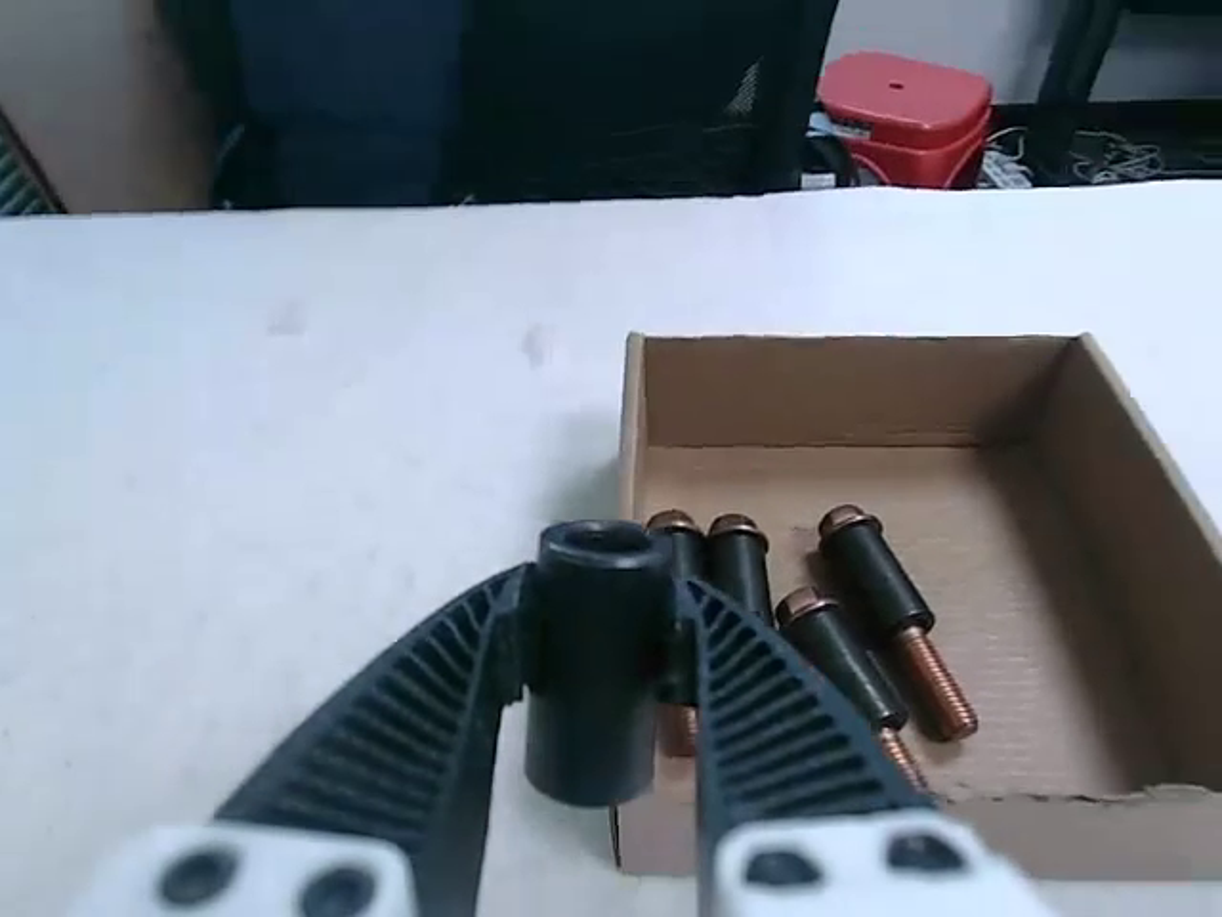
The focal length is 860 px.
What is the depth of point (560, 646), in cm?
12.3
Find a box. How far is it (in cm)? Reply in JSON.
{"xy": [1144, 476], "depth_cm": 24.5}
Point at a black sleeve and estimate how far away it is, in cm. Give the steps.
Pixel: (596, 648)
Edge pixels: (528, 658), (669, 668)
Span in the image = √((669 - 528)² + (668 - 658)²) = 141 px
Actual span ≈ 2.1 cm
Distance = focal length · actual span / span in the image = 860 · 2.1 / 141 = 12.8 cm
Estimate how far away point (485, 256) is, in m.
0.42
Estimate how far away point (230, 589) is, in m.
0.28
